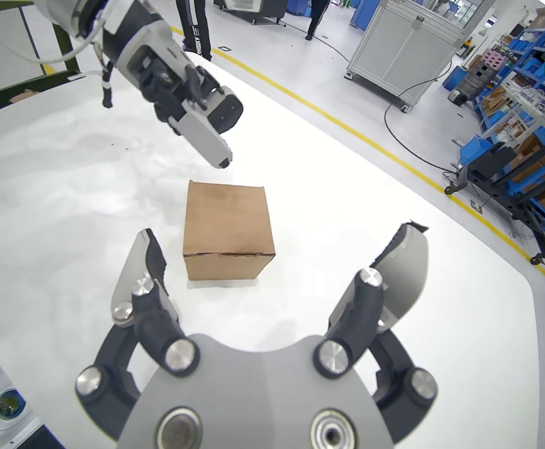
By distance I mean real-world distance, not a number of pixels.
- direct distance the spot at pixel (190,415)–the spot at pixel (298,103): 2.210 meters
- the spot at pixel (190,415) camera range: 0.050 meters
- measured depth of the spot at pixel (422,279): 0.077 meters
